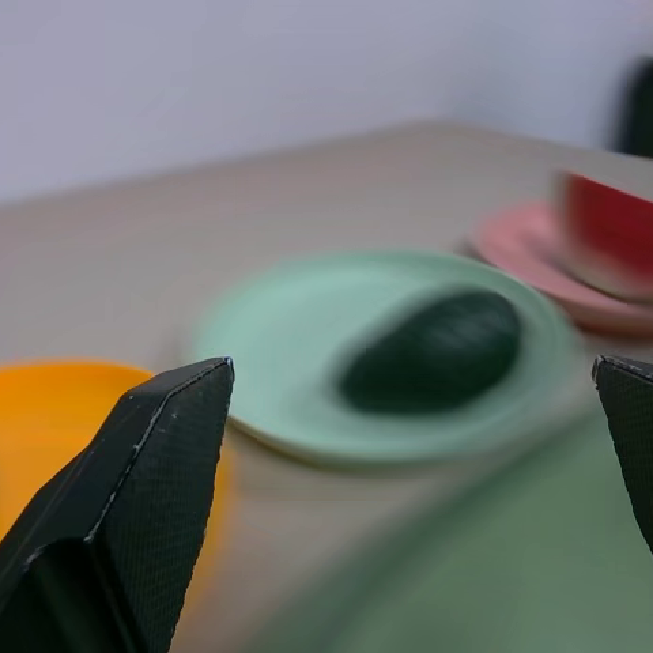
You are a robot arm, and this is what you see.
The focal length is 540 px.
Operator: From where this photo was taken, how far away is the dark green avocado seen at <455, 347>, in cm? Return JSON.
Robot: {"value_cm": 23.8}
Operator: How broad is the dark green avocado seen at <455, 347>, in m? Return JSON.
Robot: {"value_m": 0.049}
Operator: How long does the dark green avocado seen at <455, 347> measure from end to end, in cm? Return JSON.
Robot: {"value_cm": 8.7}
